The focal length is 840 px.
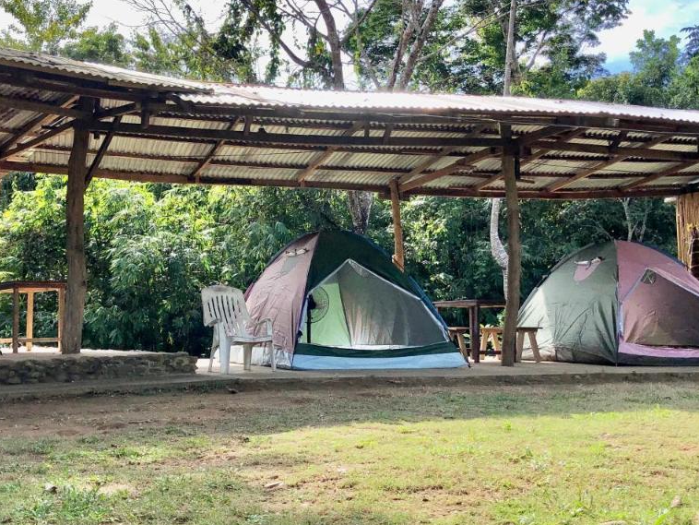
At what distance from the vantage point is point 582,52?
2337cm

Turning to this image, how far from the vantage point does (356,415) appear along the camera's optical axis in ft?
20.8

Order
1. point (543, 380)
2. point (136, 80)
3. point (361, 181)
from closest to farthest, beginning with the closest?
1. point (136, 80)
2. point (543, 380)
3. point (361, 181)

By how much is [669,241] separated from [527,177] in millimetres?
8762

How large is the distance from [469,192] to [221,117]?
5382mm

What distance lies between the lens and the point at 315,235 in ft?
33.3

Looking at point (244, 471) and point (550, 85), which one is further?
point (550, 85)

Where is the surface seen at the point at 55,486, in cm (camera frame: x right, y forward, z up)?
(-135, 383, -103)

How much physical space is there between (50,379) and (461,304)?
5.47 metres

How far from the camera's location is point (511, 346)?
10076 mm

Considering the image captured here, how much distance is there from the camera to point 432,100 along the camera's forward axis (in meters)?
9.76

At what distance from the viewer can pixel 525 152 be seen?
9.92 meters

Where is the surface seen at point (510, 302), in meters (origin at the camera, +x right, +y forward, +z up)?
(1.86, 9.90, -0.45)

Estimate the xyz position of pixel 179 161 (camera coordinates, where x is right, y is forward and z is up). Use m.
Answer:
(-2.11, 10.20, 1.26)

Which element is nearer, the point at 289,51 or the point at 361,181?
the point at 361,181

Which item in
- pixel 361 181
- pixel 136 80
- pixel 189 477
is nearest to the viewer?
pixel 189 477

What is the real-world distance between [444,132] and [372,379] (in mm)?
3012

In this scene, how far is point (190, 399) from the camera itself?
23.5 feet

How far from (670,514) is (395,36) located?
18.8 metres

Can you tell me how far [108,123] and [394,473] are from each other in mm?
5288

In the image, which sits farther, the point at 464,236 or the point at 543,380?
the point at 464,236

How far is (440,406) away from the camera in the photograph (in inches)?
270

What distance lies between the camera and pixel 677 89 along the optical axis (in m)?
22.4
